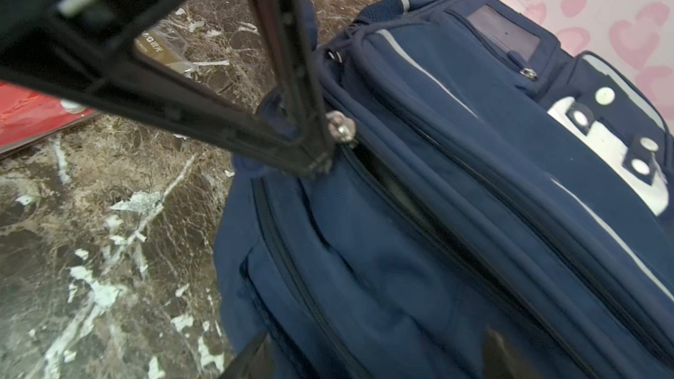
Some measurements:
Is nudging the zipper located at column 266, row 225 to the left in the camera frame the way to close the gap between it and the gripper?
No

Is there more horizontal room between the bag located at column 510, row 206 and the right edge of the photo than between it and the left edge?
No

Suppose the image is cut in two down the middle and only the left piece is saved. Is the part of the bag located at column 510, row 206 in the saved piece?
No

